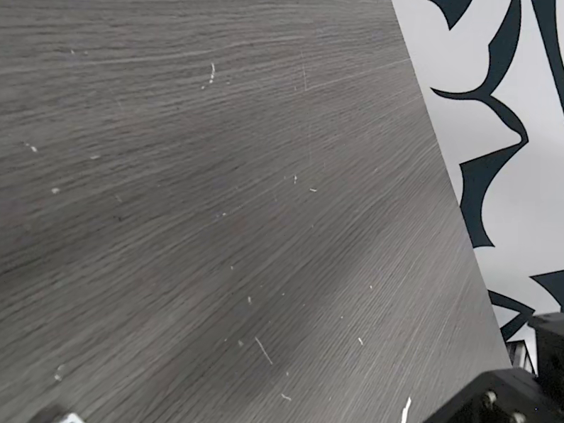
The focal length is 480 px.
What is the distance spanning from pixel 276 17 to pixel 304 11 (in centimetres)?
4.3

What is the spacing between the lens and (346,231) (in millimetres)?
335

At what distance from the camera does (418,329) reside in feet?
1.282

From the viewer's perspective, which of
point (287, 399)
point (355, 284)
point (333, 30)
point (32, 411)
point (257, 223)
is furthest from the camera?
point (333, 30)

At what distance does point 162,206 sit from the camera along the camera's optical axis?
217 mm

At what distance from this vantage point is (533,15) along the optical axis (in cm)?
52.4

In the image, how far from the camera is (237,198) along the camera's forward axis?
25.6 cm

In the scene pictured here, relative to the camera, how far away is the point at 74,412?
6.44 inches

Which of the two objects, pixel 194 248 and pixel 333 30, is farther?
pixel 333 30

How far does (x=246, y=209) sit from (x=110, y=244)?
0.083 metres

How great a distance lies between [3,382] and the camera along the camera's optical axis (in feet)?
0.499

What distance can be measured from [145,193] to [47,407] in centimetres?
8.7

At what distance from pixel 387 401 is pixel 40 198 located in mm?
247

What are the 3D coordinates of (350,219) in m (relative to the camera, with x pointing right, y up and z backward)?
(0.052, -0.007, -0.344)

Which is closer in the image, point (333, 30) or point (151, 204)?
point (151, 204)

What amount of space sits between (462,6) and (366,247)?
0.355m

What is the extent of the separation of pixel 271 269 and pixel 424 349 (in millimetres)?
200

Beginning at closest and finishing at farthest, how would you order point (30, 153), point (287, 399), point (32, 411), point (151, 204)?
point (32, 411), point (30, 153), point (151, 204), point (287, 399)

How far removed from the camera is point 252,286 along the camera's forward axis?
0.247m

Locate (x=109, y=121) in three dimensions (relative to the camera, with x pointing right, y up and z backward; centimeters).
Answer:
(-6.7, 3.2, -21.0)

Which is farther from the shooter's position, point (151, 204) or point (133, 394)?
point (151, 204)

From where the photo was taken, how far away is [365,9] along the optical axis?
47.1 cm

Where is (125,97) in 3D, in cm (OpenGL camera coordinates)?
(-6.4, 4.3, -22.0)
